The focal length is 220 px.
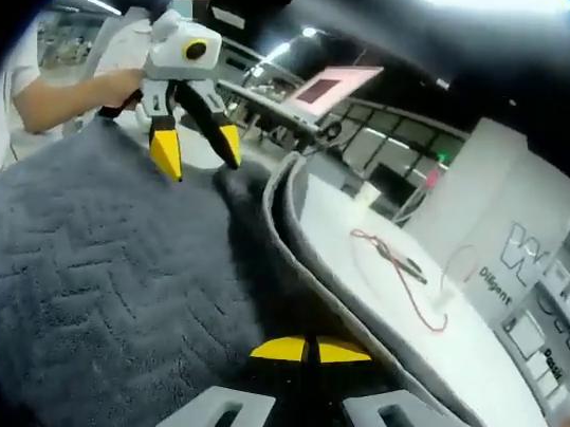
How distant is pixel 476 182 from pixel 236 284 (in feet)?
9.44

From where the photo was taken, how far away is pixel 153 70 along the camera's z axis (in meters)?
0.15

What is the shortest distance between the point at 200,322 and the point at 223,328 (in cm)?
1.4

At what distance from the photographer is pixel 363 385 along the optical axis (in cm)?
5.6

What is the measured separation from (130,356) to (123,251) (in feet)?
0.24

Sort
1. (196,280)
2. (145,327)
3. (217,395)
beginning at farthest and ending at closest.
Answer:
1. (196,280)
2. (145,327)
3. (217,395)

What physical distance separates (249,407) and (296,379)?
0.02 metres

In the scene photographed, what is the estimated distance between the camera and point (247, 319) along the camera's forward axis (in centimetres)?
12.5

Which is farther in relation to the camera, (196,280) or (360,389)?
(196,280)

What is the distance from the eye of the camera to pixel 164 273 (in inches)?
4.83

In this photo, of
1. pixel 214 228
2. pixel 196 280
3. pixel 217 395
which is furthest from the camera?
pixel 214 228

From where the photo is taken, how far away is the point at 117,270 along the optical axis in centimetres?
10.3

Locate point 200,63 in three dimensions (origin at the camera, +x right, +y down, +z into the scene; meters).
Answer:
(-0.094, -0.163, 0.189)

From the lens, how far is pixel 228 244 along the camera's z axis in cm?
18.2

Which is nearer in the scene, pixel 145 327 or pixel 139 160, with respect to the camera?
pixel 145 327

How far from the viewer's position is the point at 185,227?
6.77 inches

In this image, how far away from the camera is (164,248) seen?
0.14 metres

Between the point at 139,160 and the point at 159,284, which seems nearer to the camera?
the point at 159,284

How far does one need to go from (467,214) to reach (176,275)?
2.76 meters

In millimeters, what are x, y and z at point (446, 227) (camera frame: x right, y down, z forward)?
(1857, 126, 2096)

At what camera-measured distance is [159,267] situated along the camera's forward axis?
0.12 meters

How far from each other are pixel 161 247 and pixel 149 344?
0.07 m

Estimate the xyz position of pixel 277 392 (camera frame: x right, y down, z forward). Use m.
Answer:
(-0.004, 0.058, 0.056)
